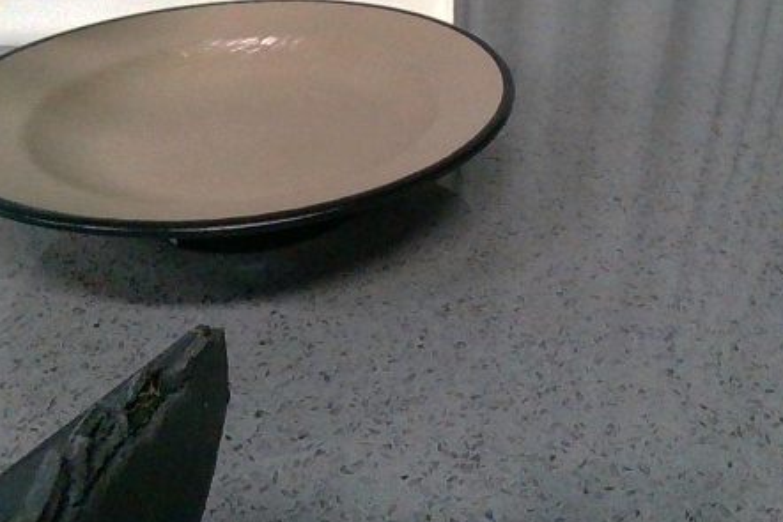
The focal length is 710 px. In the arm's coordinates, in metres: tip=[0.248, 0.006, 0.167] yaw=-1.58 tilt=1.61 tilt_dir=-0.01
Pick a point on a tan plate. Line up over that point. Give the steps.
Tan plate: pixel (224, 119)
Spot straight below the gripper: below the image
Offset right in the image ≈ -0.107 m
Offset up in the image ≈ 0.220 m
Image right, in the arm's axes = (cos(yaw), sin(yaw)) = (cos(-1.58), sin(-1.58)) = (-0.009, -1.000)
Image up, in the arm's axes = (-sin(yaw), cos(yaw)) = (1.000, -0.009)
Move = offset right * image right + offset up * image up = -0.107 * (-0.009, -1.000) + 0.220 * (1.000, -0.009) = (0.221, 0.105) m
Goal = tip + move = (0.248, 0.006) + (0.221, 0.105) = (0.469, 0.111) m
Length of the move = sqrt(0.221^2 + 0.105^2) = 0.245 m
Lined up before moving (within 0.02 m)? 0.245 >= 0.02, so no
